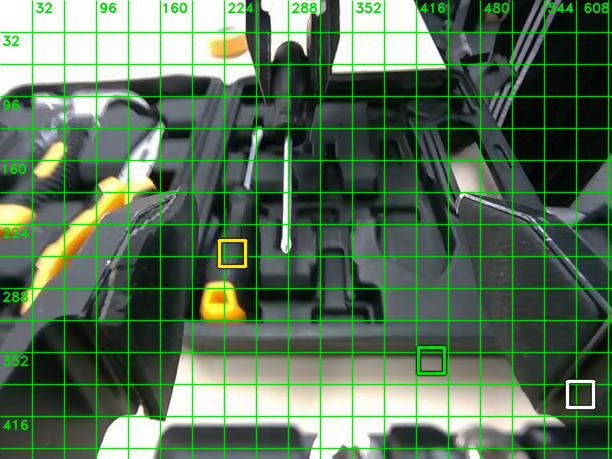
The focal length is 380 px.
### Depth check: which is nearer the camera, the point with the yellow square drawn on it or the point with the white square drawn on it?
point with the white square drawn on it

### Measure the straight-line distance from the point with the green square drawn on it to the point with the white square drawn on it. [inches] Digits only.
4.8

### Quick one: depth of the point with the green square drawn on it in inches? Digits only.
7.0

